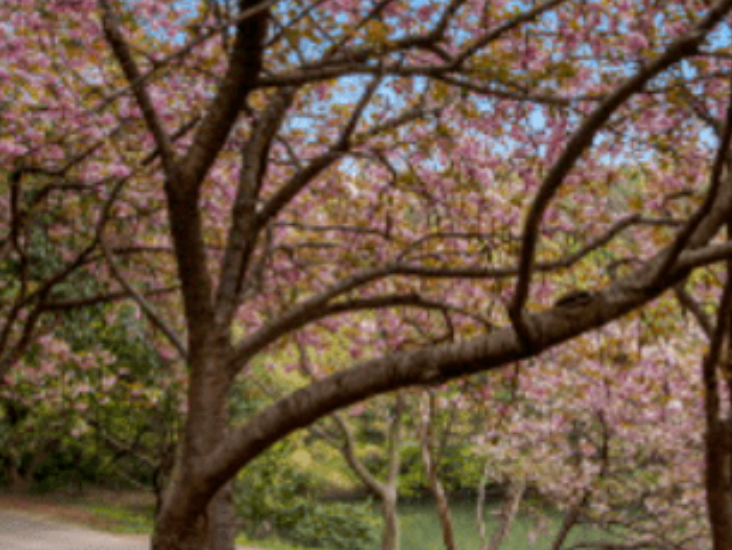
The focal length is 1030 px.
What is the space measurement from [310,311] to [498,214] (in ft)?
10.8

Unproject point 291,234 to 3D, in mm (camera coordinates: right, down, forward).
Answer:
(-674, -383, 9712)

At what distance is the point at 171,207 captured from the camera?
16.7 ft

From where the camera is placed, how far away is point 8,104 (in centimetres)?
890

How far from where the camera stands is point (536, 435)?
15288mm

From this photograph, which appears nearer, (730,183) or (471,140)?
(730,183)

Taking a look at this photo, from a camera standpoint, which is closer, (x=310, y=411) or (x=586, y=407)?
(x=310, y=411)

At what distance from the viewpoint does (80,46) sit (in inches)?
266

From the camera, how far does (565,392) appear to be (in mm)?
14315

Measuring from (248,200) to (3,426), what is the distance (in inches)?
791

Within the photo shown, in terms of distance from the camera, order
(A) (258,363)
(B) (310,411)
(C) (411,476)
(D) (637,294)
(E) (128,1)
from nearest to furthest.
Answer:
(D) (637,294) < (B) (310,411) < (E) (128,1) < (A) (258,363) < (C) (411,476)

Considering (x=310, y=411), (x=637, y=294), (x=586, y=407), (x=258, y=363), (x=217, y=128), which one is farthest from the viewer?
(x=258, y=363)

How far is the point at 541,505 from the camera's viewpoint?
17.7 meters

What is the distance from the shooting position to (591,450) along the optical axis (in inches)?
589

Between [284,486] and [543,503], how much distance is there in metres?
5.10

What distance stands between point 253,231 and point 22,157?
3587 millimetres

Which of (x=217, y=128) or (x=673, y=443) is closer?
(x=217, y=128)

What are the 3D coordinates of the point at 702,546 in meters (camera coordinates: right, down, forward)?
(4.89, 3.95, 14.77)

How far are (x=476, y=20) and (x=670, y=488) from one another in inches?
419

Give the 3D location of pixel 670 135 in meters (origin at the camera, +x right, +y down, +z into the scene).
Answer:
(1.80, -0.82, 5.96)

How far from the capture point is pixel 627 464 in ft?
48.7

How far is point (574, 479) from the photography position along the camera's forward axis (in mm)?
14997

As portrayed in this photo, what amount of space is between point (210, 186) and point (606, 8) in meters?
4.17
